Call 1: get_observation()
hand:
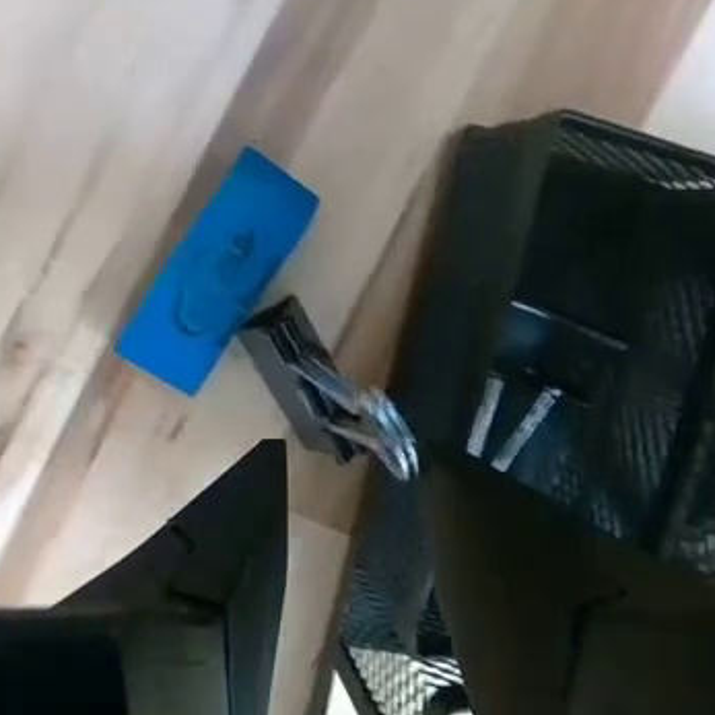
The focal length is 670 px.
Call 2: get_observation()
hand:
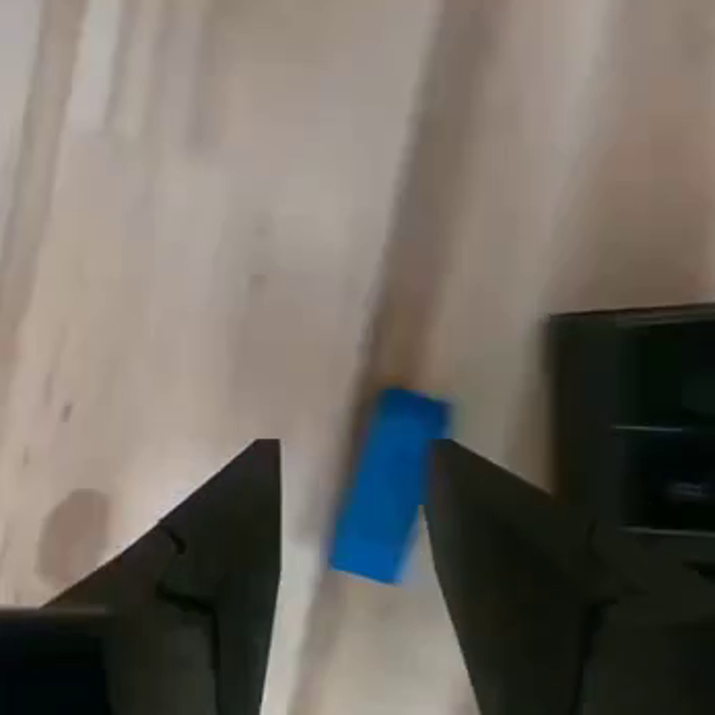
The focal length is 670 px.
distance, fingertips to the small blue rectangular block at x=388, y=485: 6.7 cm.
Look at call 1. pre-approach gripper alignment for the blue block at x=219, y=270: 2.6 cm left, 2.4 cm up.
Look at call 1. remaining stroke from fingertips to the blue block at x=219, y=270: 3.5 cm.
